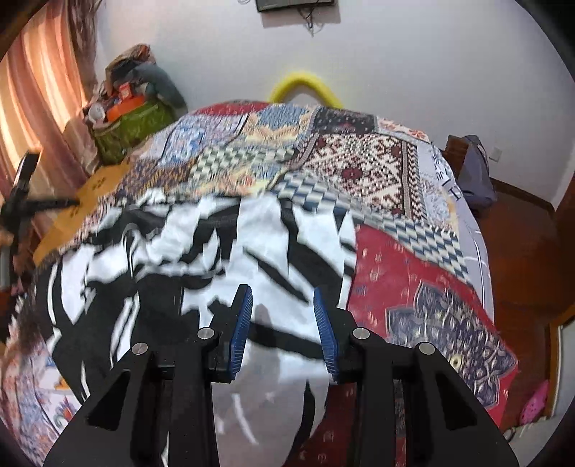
How far does point (272, 75) lie from the point of view of this shot? -> Its depth is about 102 centimeters.
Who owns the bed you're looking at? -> Can't tell from the photo.
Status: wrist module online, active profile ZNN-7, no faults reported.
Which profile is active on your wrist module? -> ZNN-7
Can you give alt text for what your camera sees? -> A black-and-white cloth lies rumpled on a bed with a colorful patterned cover, with dark gripper fingers in the foreground.
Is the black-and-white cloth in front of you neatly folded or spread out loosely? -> Spread out loosely, with creases.
